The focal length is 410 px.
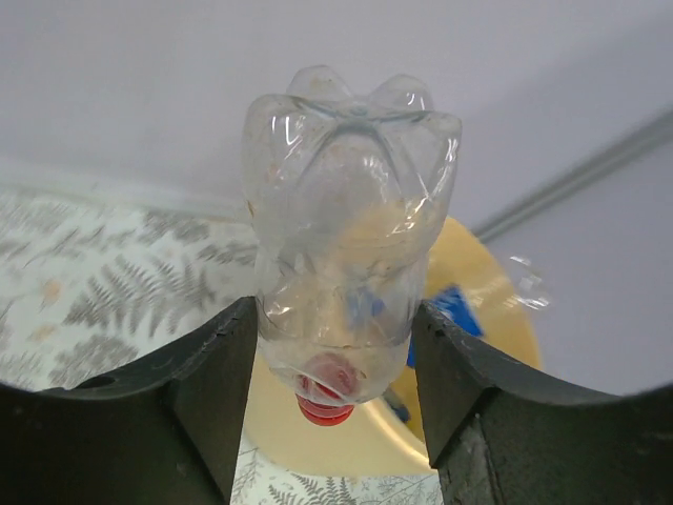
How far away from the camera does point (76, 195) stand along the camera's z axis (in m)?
0.454

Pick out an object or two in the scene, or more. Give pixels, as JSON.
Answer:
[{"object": "plain clear plastic bottle", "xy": [346, 226]}, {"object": "red cap", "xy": [326, 409]}]

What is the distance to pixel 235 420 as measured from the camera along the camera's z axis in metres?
0.117

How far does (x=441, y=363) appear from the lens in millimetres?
104

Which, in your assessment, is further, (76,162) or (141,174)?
(141,174)

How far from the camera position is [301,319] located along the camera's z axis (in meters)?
0.136

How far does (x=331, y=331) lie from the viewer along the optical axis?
0.442 feet

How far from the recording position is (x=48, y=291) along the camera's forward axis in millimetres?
398

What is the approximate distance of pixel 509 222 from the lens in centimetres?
78.8

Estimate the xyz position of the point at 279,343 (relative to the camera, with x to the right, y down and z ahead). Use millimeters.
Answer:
(-20, 30, 140)

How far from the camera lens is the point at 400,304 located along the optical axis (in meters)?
0.136

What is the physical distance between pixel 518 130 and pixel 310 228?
530 millimetres

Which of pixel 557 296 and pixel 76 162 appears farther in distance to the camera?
pixel 557 296

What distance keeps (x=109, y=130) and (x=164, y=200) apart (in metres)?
0.118

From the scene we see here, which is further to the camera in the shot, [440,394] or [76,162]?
[76,162]

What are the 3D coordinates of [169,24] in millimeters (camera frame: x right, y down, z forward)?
(-135, -186, 325)

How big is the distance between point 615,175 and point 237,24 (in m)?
0.628

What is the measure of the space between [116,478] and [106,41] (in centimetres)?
36.9
